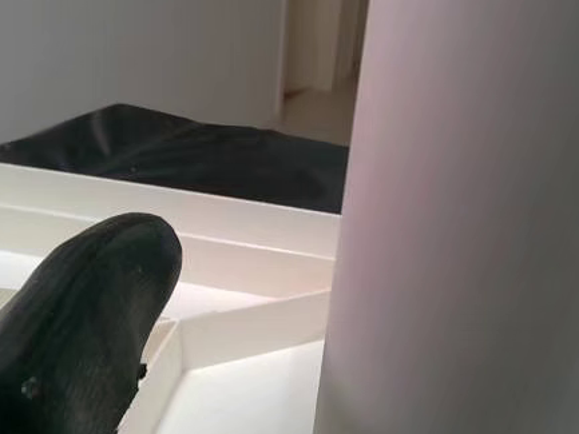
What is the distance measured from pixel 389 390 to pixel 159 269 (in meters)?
0.04

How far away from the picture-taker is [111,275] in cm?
7.4

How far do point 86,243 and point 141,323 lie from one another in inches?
0.62

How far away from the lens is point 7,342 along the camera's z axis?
63 millimetres

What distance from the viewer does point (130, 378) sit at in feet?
0.27

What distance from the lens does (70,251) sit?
7.8 centimetres

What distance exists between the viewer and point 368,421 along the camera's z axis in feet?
0.22

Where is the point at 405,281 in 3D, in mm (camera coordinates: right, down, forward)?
(12, 7, 58)

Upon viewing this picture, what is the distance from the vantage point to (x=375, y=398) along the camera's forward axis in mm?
65

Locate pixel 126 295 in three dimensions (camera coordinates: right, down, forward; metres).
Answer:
(-0.023, 0.011, 0.078)

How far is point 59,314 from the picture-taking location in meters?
0.06

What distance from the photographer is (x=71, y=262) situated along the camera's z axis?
7.4 centimetres

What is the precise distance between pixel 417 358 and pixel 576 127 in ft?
0.10

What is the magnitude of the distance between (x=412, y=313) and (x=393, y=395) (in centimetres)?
1.1

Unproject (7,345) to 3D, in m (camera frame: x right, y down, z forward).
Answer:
(-0.032, 0.015, 0.062)

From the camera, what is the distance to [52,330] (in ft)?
0.21

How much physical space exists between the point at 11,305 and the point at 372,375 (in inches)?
1.88
